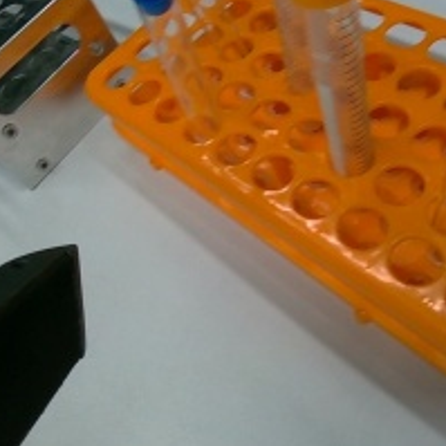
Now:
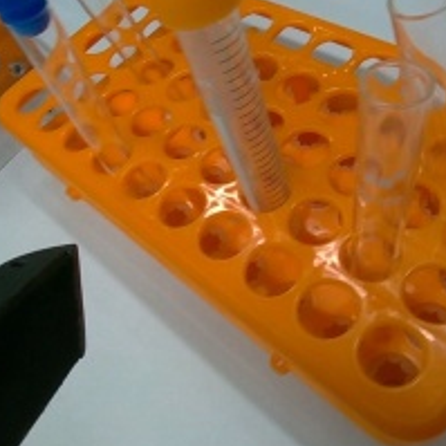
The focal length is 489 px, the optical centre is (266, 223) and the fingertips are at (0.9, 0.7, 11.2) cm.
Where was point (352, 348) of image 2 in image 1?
[442, 295]
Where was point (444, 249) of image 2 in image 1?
out of view
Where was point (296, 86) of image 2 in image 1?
[373, 64]
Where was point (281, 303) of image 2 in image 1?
[371, 257]
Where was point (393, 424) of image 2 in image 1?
out of view
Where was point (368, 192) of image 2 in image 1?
out of view
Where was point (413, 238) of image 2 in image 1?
out of view
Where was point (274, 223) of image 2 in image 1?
[361, 186]
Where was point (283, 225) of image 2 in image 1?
[369, 188]
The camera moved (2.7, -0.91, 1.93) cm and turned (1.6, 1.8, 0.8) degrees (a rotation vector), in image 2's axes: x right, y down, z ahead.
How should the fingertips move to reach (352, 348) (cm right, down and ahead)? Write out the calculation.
Match in image 1: (442, 295)
Lens distortion: small
With the camera's turn undone = (442, 295) rotated by (-1.6, -1.8, -0.8) degrees = (427, 306)
Disparity in x = 427 - 352 = 75 px
Pixels from centre = 427 - 266 = 161 px
Depth = (focal length * move right - pixels from centre * move ahead) / disparity = (489 * 2.7 - 161 * 1.93) / 75 = (1320.3 - 310.73) / 75 = 1009.57 / 75 = 13.5 cm
Right of the camera = (x - centre x) * depth / focal length = (352 - 266) * 13.5 / 489 = 2.4 cm
Down from the camera = (y - centre y) * depth / focal length = (348 - 223) * 13.5 / 489 = 3.5 cm
Offset = (right, down, depth) - fingertips = (2.4, 3.5, 13.5) - (0.9, 0.7, 11.2) = (1.5, 2.8, 2.3) cm
Is that point where the fingertips would close? no
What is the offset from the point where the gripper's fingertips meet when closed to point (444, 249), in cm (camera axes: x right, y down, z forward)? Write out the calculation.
Match in image 1: out of view, so can't triangulate
Depth ≈ 14.7 cm
Right of the camera = (x - centre x) * depth / focal length = (444 - 266) * 14.7 / 489 = 5.4 cm
Down from the camera = (y - centre y) * depth / focal length = (249 - 223) * 14.7 / 489 = 0.8 cm
Offset = (right, down, depth) - fingertips = (5.4, 0.8, 14.7) - (0.9, 0.7, 11.2) = (4.5, 0.1, 3.5) cm
Is that point where the fingertips would close? no
